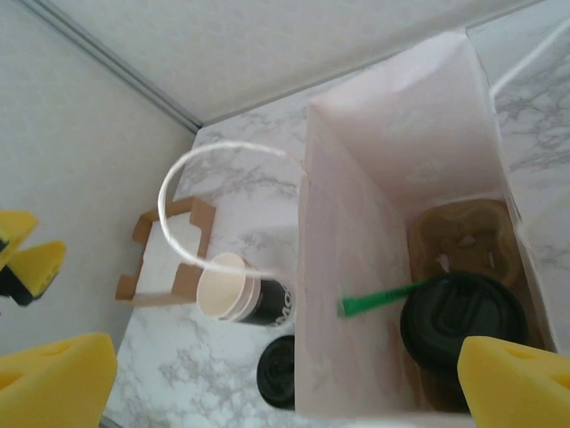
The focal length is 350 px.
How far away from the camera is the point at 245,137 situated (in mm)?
803

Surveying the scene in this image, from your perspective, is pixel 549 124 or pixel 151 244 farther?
pixel 151 244

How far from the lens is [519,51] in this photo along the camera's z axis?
0.473 meters

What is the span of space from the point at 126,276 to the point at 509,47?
0.815 meters

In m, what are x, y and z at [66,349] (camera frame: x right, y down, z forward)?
(-0.051, 0.031, 0.081)

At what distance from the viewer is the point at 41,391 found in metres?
0.068

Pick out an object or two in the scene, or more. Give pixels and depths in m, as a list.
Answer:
- bag wall (400, 134): 0.288 m

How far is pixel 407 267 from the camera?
1.265 feet

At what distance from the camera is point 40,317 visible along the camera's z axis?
2.281ft

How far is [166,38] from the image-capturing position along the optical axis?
73.5 centimetres

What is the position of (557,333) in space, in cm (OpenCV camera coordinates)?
(25.5, 10.9, 32.5)

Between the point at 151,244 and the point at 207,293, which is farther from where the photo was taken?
the point at 151,244

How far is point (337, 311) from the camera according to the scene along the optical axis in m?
0.230

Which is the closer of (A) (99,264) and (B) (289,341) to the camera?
(B) (289,341)

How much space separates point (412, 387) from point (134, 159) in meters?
0.808

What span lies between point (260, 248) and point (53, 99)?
556mm

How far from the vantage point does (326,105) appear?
26.4 cm

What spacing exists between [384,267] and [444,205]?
0.125 m
